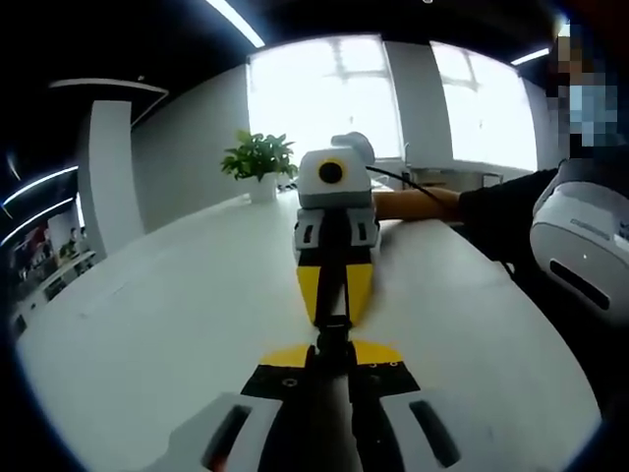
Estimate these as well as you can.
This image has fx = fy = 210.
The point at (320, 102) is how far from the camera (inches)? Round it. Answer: roughly 80 inches
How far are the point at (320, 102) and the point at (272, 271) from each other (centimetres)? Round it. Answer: roughly 249 centimetres
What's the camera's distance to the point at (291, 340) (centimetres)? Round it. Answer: roughly 14 centimetres
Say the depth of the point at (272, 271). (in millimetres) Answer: roughly 248 millimetres
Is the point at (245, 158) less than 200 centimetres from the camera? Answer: yep
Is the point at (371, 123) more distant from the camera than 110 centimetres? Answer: yep
